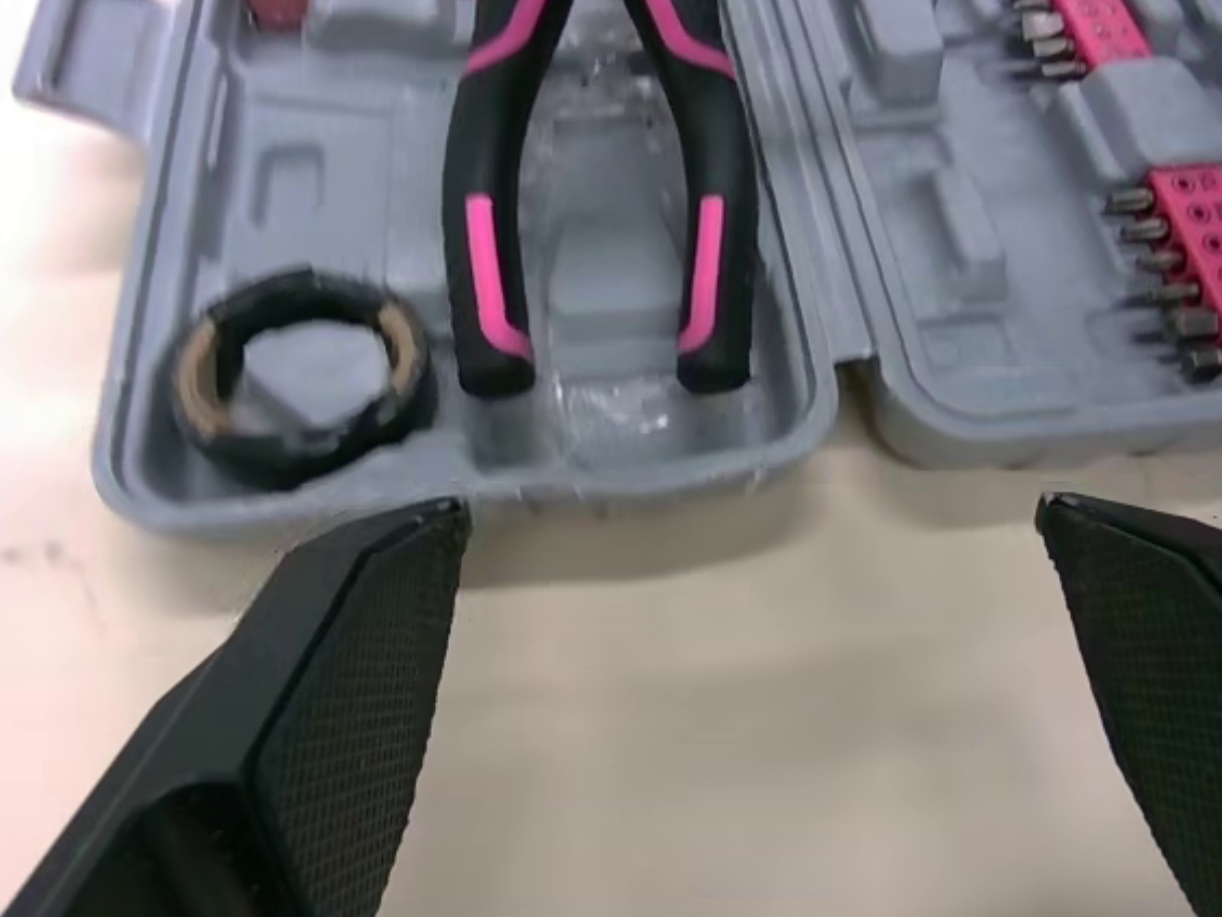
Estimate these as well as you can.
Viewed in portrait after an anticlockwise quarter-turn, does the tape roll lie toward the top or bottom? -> bottom
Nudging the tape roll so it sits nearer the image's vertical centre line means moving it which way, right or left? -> right
